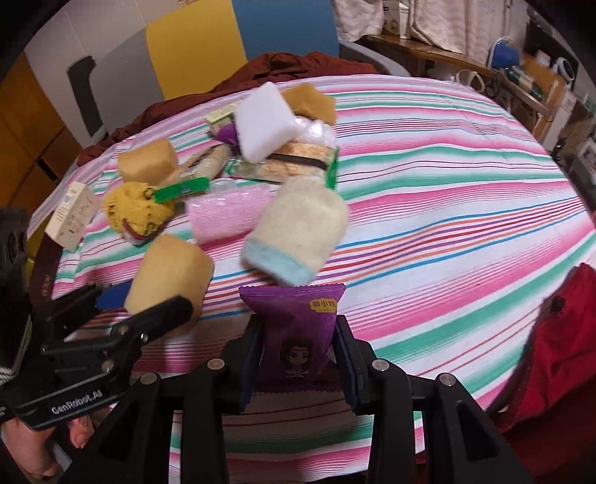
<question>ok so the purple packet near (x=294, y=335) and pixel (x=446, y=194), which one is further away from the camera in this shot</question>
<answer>That would be pixel (x=446, y=194).</answer>
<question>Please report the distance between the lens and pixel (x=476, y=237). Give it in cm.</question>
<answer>Estimated at 15.1 cm.</answer>
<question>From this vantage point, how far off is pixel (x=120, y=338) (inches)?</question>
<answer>About 3.4 in from the camera.</answer>
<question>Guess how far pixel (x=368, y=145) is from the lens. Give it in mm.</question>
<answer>Approximately 220 mm.</answer>
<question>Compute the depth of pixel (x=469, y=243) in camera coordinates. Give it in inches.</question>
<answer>Close to 5.9 in.</answer>
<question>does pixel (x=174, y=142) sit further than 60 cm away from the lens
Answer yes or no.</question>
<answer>No</answer>
